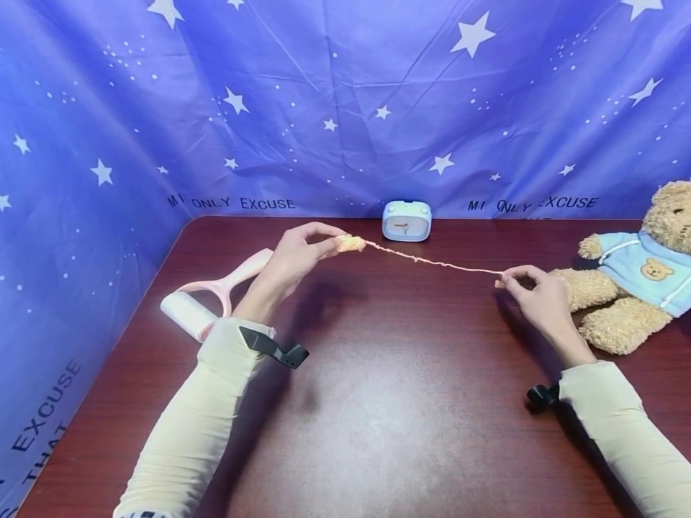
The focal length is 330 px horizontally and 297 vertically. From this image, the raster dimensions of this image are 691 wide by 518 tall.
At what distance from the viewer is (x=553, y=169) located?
559 mm

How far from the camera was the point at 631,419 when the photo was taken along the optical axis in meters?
0.327

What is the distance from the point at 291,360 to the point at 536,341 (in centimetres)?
38.0

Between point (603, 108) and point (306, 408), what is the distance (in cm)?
64.5

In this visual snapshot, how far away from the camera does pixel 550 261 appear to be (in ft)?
1.927

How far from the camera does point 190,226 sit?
0.750 meters

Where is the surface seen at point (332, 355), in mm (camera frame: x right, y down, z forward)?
(-20, 163, 518)

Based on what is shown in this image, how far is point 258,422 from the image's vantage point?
1.549 ft

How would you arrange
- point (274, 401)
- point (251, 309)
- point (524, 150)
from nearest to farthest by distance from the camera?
point (251, 309) < point (274, 401) < point (524, 150)

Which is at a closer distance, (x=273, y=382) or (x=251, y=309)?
(x=251, y=309)

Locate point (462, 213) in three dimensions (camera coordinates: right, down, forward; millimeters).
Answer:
(248, -106, 687)

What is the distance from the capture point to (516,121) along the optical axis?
0.522 metres

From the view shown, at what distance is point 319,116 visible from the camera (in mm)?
491

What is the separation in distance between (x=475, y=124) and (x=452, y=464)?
52.6cm

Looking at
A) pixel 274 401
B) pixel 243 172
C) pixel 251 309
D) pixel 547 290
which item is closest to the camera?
pixel 251 309

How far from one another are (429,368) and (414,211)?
11.49 inches

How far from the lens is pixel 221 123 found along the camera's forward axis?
1.902ft

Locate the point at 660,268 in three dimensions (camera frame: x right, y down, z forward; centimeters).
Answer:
(46.6, 1.6, 45.5)

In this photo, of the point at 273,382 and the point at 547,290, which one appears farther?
the point at 273,382

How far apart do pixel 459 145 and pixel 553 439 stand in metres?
0.487

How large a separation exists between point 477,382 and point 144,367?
50.0cm

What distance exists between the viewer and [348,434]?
0.443m

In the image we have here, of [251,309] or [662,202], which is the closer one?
[251,309]
